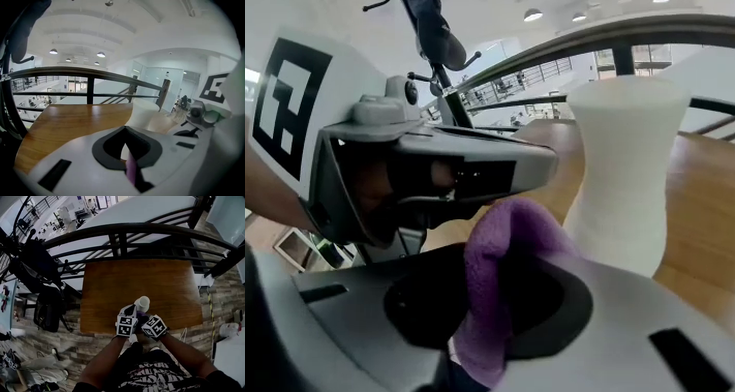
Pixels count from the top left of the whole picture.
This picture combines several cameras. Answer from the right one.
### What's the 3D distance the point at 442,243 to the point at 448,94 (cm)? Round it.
43 cm.

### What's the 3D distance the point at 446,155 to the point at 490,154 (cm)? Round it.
2 cm.

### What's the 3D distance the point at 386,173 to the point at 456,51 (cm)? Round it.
55 cm.

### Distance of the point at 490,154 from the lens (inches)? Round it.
3 in.

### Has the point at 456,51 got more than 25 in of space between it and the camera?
No.

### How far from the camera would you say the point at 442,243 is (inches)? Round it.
12 in.

